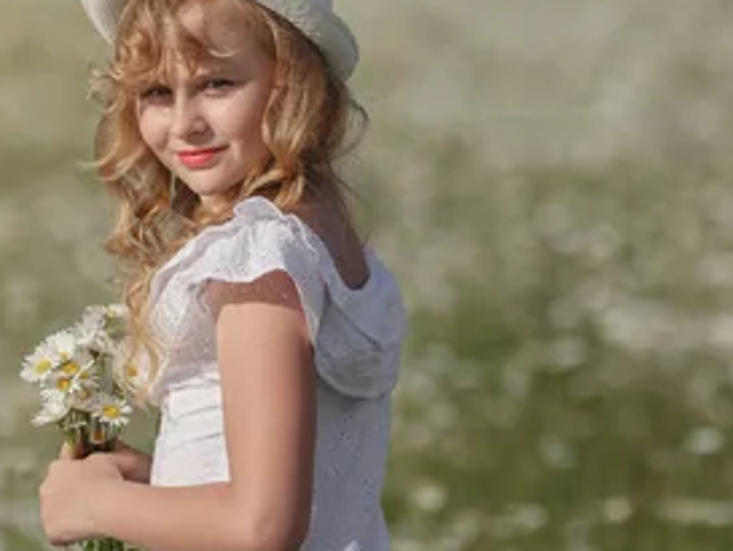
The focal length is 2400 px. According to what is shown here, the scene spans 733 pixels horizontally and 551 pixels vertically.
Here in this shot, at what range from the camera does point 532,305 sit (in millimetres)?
10871

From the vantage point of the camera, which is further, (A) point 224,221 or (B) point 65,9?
(B) point 65,9

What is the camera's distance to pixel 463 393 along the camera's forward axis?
9466mm

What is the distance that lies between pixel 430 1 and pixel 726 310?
1243 centimetres

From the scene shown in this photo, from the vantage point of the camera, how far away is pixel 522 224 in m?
12.7

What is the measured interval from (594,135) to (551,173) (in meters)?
1.33

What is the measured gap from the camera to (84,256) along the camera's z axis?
12.4 m

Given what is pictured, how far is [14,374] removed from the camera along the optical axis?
10.1 meters

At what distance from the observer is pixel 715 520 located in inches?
297

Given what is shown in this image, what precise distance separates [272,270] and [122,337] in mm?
723

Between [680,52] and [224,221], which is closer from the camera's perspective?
[224,221]

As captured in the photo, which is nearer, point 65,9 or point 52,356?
point 52,356

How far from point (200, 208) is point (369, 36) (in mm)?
16904

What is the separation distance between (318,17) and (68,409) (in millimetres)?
778

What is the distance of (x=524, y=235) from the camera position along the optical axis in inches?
487

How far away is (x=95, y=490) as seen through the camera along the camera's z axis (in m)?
3.67

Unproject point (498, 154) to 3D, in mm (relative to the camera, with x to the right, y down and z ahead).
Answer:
(804, -740, 14761)

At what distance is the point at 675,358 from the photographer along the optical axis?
985 cm

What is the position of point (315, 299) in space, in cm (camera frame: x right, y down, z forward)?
(-7, 4, 350)

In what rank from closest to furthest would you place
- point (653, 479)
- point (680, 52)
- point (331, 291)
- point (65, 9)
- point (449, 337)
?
point (331, 291) < point (653, 479) < point (449, 337) < point (680, 52) < point (65, 9)

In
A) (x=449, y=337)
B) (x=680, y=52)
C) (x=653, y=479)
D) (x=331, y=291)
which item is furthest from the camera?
(x=680, y=52)

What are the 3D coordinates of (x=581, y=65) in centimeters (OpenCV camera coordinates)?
(164, -160, 1843)

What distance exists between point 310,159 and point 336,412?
0.40 meters
